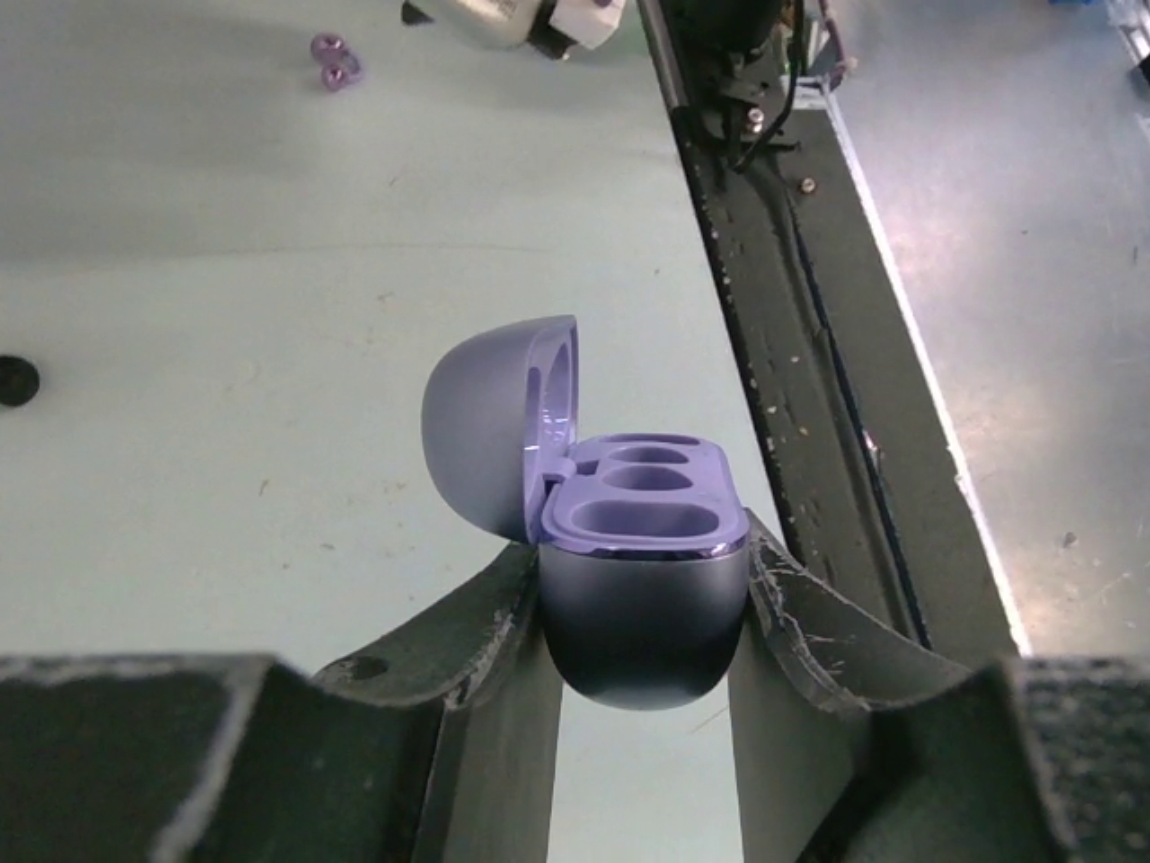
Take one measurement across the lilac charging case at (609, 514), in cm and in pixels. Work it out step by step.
Actual size ≈ 5.6 cm
Edges: (488, 333), (719, 678)
Size in the image = sqrt((719 - 488)^2 + (678 - 333)^2) = 415 px
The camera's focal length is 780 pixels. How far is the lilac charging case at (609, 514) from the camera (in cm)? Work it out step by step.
Depth = focal length * actual size / size in the image = 780 * 5.6 / 415 = 10.5 cm
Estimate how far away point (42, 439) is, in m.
0.31
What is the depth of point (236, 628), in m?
0.31
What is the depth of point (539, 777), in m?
0.11
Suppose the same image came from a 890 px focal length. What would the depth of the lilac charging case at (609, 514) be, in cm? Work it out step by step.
Depth = focal length * actual size / size in the image = 890 * 5.6 / 415 = 12.0 cm
